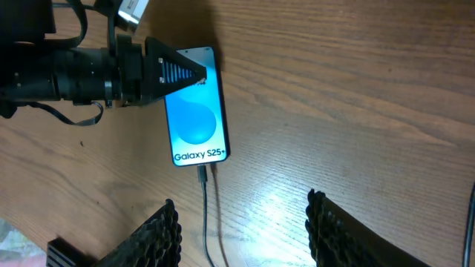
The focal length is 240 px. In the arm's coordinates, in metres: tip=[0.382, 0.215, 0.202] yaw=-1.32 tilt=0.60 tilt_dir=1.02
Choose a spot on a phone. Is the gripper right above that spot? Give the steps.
Phone: pixel (195, 103)
Going straight down, the gripper lands at: (311, 160)
Gap right in the image ≈ -0.144 m
Gap up in the image ≈ 0.069 m
Image right, in the arm's axes = (cos(yaw), sin(yaw)) = (cos(-1.32), sin(-1.32)) = (0.248, -0.969)
Image up, in the arm's axes = (-sin(yaw), cos(yaw)) = (0.969, 0.248)
Move = gap right · image right + gap up · image up = -0.144 · (0.248, -0.969) + 0.069 · (0.969, 0.248) = (0.031, 0.157) m
Target = tip + move = (0.382, 0.215) + (0.031, 0.157) = (0.413, 0.372) m
Distance to move = √(0.031² + 0.157²) = 0.160 m
Lined up (within 0.02 m)? 0.160 ≥ 0.02, so no
